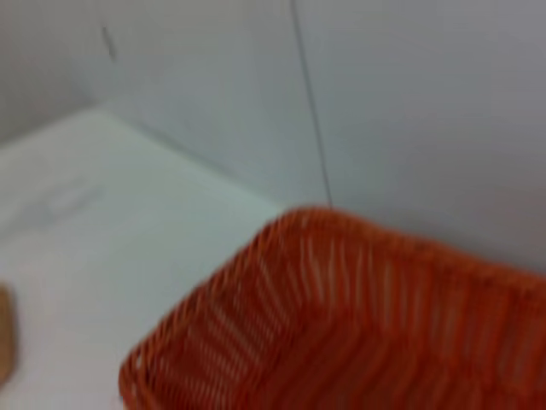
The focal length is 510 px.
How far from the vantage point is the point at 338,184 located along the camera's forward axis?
45.7 centimetres

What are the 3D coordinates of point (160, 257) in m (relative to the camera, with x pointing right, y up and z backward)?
(-0.123, -0.053, -0.540)

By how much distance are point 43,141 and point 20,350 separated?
479 mm

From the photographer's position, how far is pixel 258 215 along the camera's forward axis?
56.6 cm

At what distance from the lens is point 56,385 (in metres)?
0.428

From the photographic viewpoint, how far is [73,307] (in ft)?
1.650

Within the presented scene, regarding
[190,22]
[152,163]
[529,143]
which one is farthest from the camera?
[152,163]

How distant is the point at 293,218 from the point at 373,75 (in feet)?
0.434

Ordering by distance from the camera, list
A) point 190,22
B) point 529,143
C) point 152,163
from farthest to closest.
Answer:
point 152,163 → point 190,22 → point 529,143

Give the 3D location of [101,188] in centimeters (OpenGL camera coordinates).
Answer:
(-23.6, 2.4, -69.0)

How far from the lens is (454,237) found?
389 mm

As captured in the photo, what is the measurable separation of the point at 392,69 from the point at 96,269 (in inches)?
14.58

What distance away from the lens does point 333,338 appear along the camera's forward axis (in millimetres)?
413

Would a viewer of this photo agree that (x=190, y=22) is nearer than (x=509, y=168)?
No

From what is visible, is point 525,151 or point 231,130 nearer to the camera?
point 525,151

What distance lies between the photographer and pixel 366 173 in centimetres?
42.1

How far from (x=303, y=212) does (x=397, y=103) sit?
11.9 cm

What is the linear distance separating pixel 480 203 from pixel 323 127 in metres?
0.142

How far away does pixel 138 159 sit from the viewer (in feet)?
2.411

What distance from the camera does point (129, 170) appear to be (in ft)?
2.345

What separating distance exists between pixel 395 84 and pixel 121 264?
0.344 m

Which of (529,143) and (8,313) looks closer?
(529,143)

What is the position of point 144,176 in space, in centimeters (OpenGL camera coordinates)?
(-17.9, 4.0, -69.2)
